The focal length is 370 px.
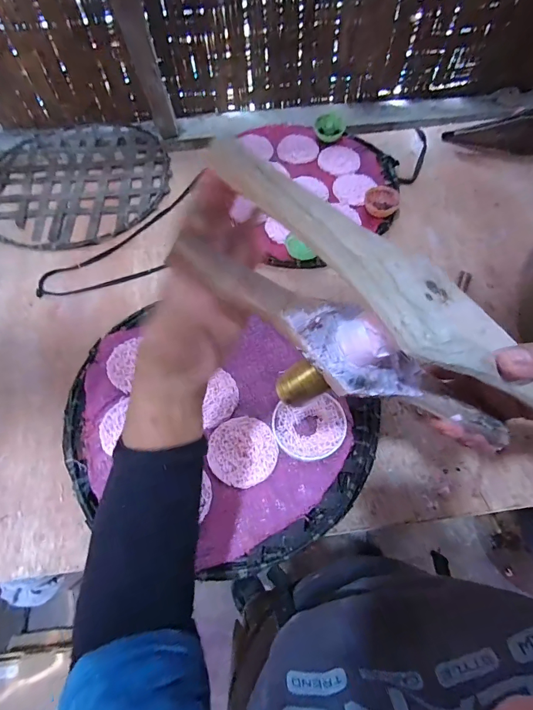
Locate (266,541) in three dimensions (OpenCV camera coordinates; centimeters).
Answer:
(0.0, 19.5, 38.6)

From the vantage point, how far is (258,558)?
1.239 feet

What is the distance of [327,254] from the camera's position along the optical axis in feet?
0.633

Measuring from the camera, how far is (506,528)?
45.80 inches

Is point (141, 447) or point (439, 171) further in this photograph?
point (439, 171)

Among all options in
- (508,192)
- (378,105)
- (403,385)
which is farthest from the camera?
(378,105)

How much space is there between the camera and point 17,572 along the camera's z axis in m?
0.408

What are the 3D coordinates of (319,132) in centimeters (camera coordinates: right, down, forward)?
(10.4, -43.6, 72.4)

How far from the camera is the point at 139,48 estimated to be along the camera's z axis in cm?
64.8

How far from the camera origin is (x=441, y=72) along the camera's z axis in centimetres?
79.0

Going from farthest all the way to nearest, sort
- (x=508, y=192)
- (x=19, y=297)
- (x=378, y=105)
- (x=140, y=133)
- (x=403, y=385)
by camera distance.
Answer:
(x=378, y=105) > (x=140, y=133) > (x=508, y=192) > (x=19, y=297) > (x=403, y=385)

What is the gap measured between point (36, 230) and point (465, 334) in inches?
27.21

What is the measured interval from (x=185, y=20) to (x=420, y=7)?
43.8cm

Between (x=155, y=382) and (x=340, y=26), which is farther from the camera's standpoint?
(x=340, y=26)

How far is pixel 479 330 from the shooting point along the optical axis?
21.1cm

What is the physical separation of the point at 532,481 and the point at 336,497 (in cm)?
25.5

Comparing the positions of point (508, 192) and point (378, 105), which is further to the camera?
point (378, 105)

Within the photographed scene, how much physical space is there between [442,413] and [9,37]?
932mm

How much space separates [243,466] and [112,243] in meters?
0.450

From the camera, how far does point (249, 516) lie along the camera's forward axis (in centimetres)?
39.9

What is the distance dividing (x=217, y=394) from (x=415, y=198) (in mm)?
512

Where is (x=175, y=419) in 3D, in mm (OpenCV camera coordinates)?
(-67, 48, 272)

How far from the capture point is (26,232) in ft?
2.065
